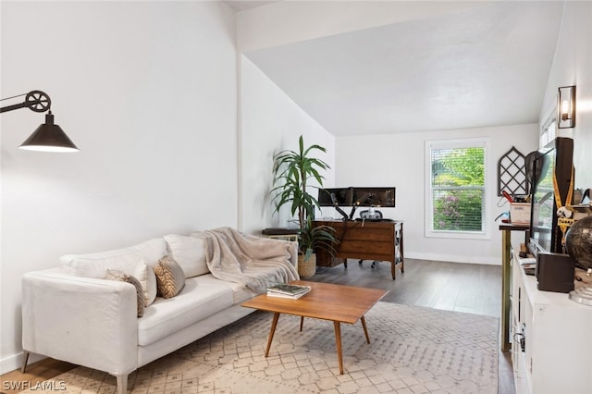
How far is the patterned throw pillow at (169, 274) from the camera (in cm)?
266.8
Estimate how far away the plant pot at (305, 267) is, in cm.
487.5
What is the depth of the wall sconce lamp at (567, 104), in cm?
275.0
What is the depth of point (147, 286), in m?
2.48
